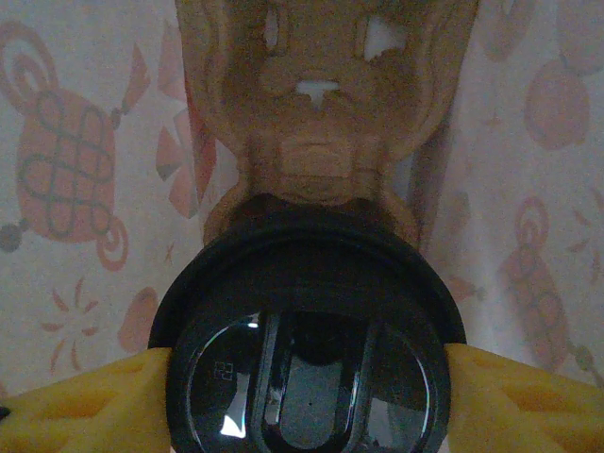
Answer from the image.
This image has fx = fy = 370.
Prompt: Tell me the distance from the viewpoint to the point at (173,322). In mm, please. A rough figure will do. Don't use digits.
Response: ninety-four millimetres

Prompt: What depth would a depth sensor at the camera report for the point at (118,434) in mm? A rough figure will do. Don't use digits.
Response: sixty-five millimetres

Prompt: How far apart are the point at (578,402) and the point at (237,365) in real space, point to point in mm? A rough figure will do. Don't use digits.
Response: sixty-five millimetres

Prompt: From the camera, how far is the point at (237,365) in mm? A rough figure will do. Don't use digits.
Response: eighty millimetres

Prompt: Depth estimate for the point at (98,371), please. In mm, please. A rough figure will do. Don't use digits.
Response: seventy-eight millimetres

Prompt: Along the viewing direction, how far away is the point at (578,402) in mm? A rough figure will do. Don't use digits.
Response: sixty-five millimetres

